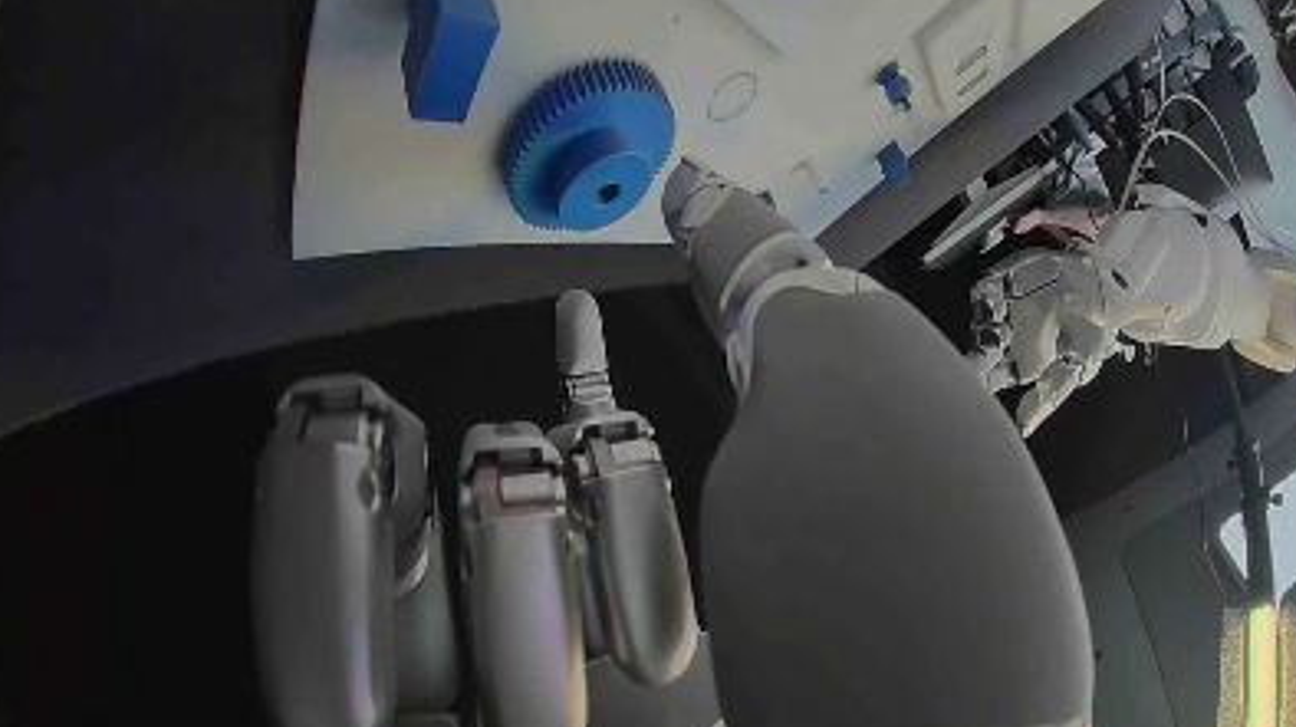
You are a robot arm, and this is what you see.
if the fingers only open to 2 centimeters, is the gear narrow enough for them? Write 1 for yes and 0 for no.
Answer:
0
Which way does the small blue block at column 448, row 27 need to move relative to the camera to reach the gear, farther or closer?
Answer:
Farther
